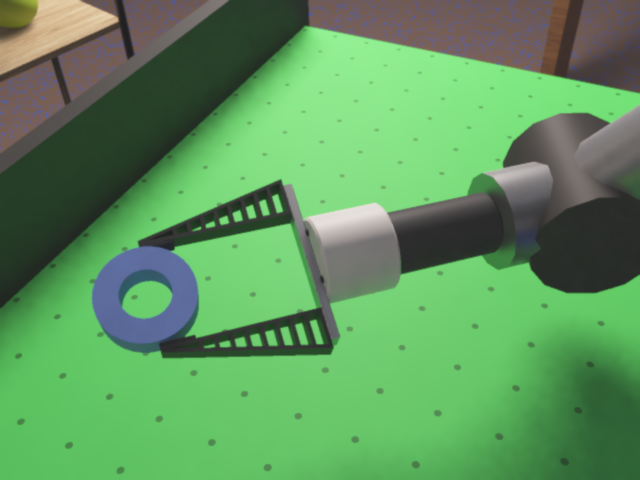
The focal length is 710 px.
At what distance from the camera does the surface at 25,247 appear? A rough figure will do. Roughly 604 millimeters
At what distance from the camera does the surface at 413,189 appear? A rough figure will do. Roughly 701 millimeters
At what distance from the camera does the surface at 56,457 appear? A rough figure will do. Roughly 494 millimeters
At what distance from the camera does the surface at 150,223 appear? A rough figure will do. Roughly 674 millimeters
At what distance from the camera does the surface at 578,258 appear? A rough figure will do. Roughly 480 millimeters
At what distance from the camera does the surface at 486,432 appear? A rough figure will do. Roughly 500 millimeters
